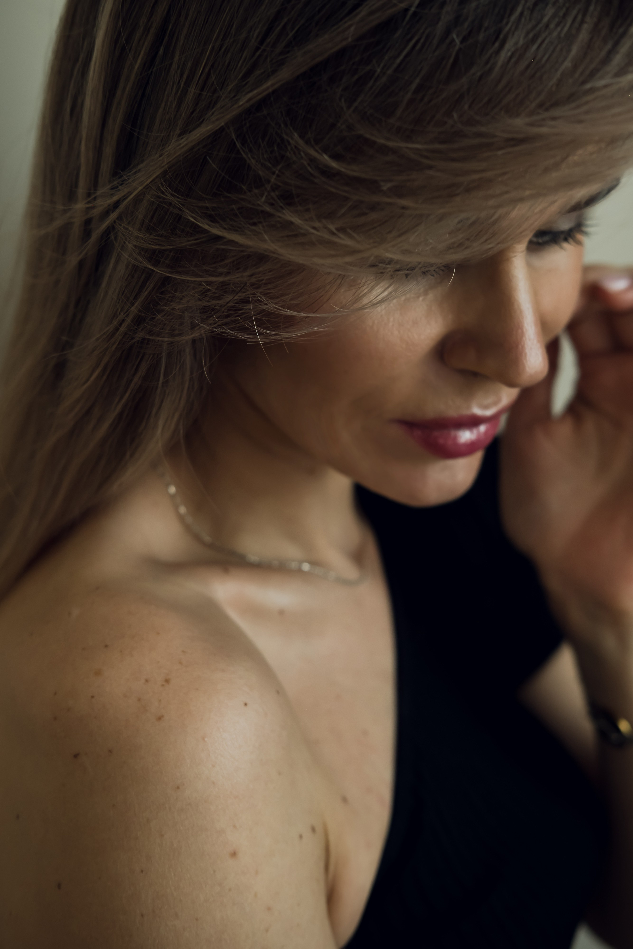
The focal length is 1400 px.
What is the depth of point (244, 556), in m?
0.630
